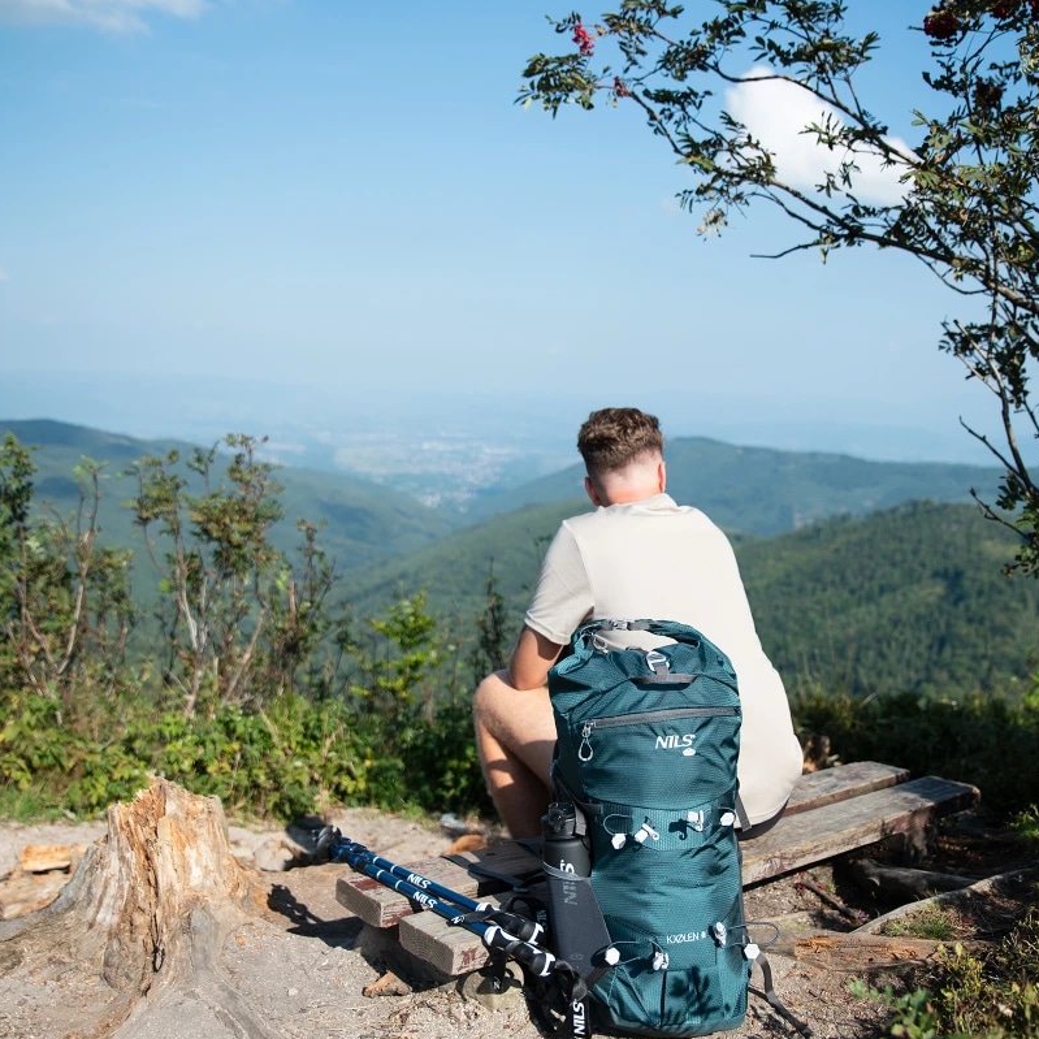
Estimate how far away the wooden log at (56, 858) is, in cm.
466.8
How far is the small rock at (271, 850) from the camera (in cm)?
510.9
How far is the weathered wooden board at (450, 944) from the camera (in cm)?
308.4
